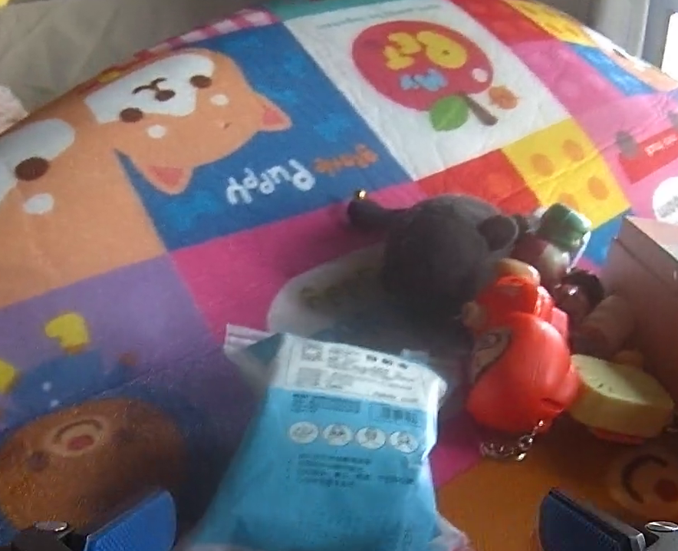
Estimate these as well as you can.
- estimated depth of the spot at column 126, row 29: 97.9 centimetres.
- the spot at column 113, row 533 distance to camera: 9.9 centimetres.
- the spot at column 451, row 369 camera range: 28.9 centimetres.
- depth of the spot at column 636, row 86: 56.7 centimetres.
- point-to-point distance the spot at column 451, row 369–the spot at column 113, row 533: 21.6 centimetres.
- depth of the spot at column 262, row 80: 42.9 centimetres.
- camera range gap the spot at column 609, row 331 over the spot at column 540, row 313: 5.5 centimetres.
